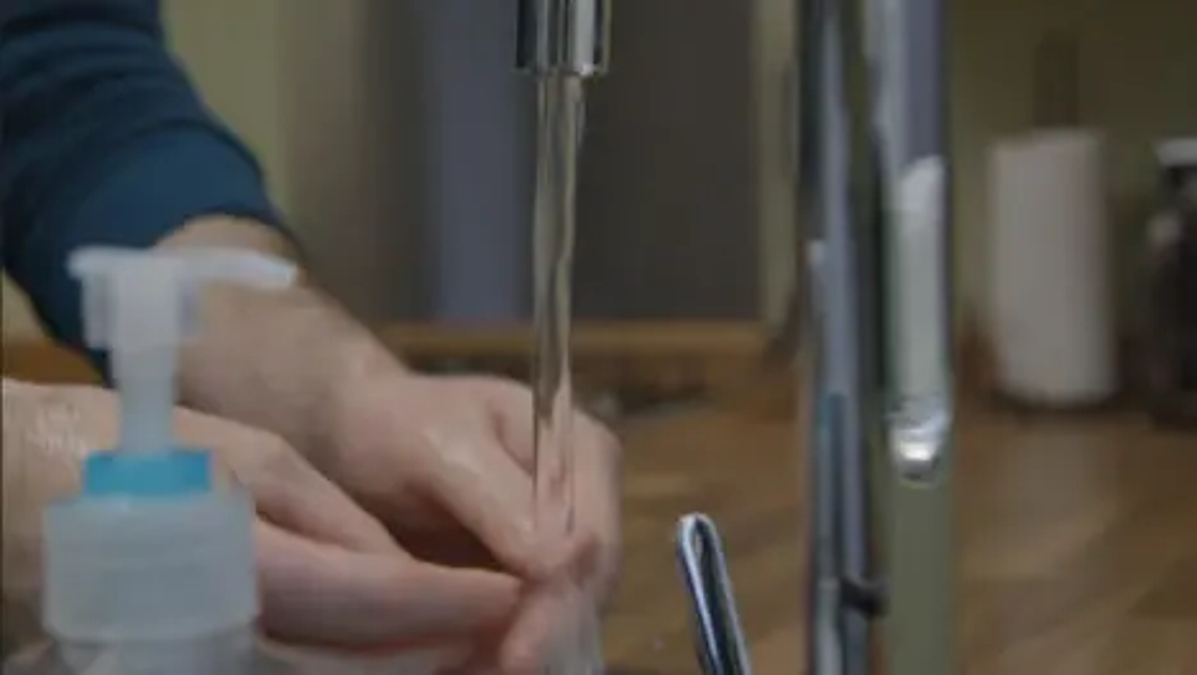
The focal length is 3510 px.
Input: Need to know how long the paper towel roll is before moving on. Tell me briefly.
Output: It's 0.28 m long.
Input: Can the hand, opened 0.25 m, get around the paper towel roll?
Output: Yes.
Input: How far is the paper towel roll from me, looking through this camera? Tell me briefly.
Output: About 3.53 m.
